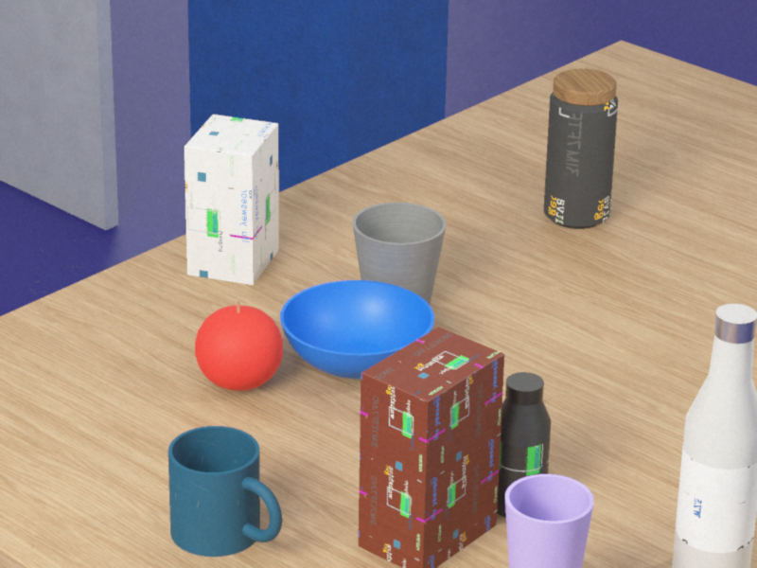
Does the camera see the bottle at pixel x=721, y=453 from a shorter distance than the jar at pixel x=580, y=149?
Yes
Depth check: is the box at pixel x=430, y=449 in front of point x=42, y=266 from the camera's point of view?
Yes
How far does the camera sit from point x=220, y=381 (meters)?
Estimated at 2.04 m.
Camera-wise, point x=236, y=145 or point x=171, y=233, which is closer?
That's point x=236, y=145.
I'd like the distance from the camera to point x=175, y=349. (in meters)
It's roughly 2.13 m from the lens.
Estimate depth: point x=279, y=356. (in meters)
Depth: 2.05 m.
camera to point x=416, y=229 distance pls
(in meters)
About 2.21 m from the camera.
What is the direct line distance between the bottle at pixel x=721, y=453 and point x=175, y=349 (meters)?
Around 0.58 m.
